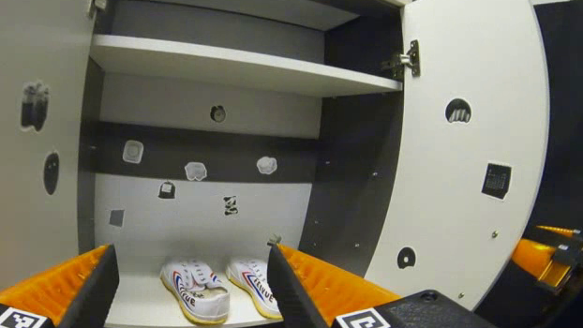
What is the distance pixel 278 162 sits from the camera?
660mm

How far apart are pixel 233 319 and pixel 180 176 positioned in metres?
0.332

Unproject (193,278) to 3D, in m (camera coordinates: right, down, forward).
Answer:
(-0.141, 0.216, 0.436)

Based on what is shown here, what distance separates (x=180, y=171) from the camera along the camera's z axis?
567mm

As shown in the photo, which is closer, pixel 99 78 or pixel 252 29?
pixel 99 78

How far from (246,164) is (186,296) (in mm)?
337

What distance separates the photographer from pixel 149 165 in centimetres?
53.6

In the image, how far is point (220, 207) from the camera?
2.055 ft

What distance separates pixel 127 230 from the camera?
547 millimetres

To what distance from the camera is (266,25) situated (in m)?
0.594

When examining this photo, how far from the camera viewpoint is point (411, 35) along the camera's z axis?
0.436 meters

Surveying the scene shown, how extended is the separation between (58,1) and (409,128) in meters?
0.487

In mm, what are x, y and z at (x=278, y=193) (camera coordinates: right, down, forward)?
(-26, 75, 679)

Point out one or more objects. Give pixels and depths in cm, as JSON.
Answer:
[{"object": "shoe cabinet", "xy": [242, 67], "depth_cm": 38.3}, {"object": "bottom shelf", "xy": [143, 310], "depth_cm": 36.1}]

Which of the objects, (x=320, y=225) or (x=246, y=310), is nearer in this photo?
(x=246, y=310)

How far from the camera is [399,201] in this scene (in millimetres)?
468

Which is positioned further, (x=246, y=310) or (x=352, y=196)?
(x=352, y=196)

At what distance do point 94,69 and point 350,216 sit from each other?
549 mm
